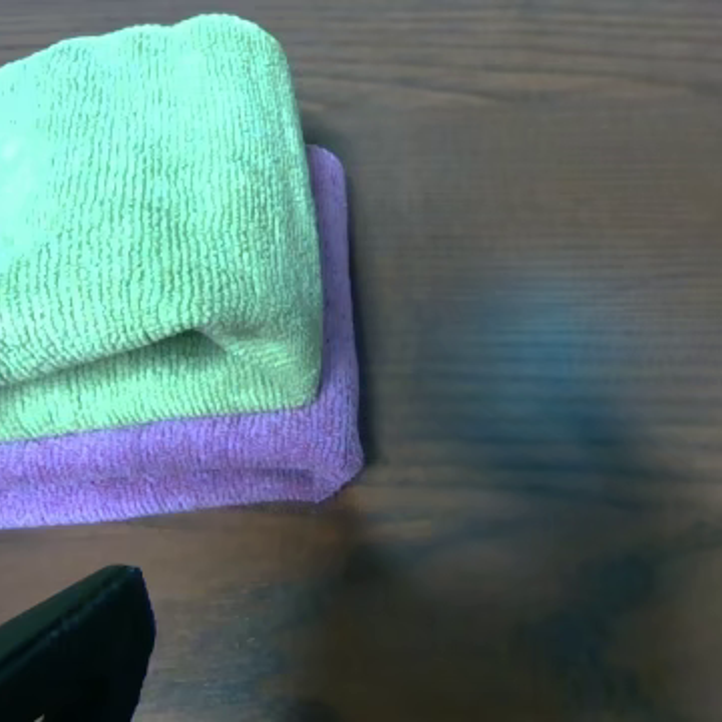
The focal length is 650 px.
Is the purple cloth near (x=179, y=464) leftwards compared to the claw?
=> yes
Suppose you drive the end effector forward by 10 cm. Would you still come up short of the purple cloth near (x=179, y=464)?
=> no
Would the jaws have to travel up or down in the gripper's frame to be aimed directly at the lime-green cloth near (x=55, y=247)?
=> up
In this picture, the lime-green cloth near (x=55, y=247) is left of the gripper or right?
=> left
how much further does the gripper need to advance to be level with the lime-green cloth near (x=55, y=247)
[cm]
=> 6
